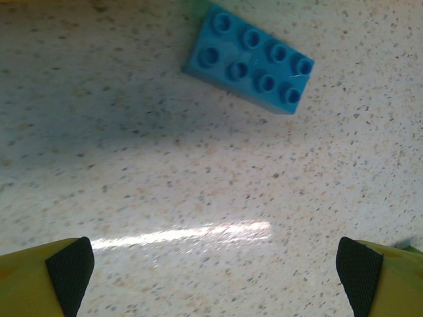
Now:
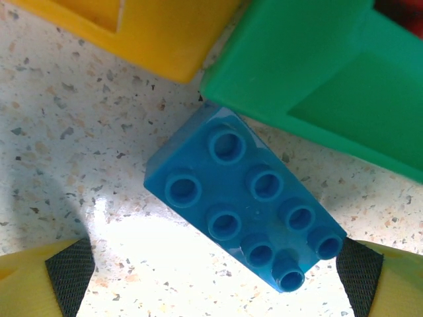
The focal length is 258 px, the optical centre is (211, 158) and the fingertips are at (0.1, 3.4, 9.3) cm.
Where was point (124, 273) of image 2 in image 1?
[204, 150]
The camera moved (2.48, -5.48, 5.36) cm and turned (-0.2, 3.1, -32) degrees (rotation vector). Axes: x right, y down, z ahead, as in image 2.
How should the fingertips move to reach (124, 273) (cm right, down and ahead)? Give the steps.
In image 1: (204, 150)
Lens distortion: small
Without the rotation = (204, 150) rotated by (0.2, -3.1, 32) degrees = (196, 143)
Parallax in y = 143 - 273 = -130 px
Pixels from centre = 143 - 158 = -15 px
Depth = (focal length * move down - pixels from centre * move ahead) / parallax = (258 * (-5.48) - (-15) * 5.36) / (-130) = (-1413.84 - (-80.4)) / (-130) = -1333.44 / (-130) = 10.3 cm
Right of the camera = (x - centre x) * depth / focal length = (124 - 211) * 10.3 / 258 = -3.5 cm
Down from the camera = (y - centre y) * depth / focal length = (273 - 158) * 10.3 / 258 = 4.6 cm
From the fingertips = (right, down, depth) - fingertips = (-3.5, 4.6, 10.3) - (0.1, 3.4, 9.3) = (-3.6, 1.2, 1.0) cm
Would the fingertips close on that exact spot? maybe
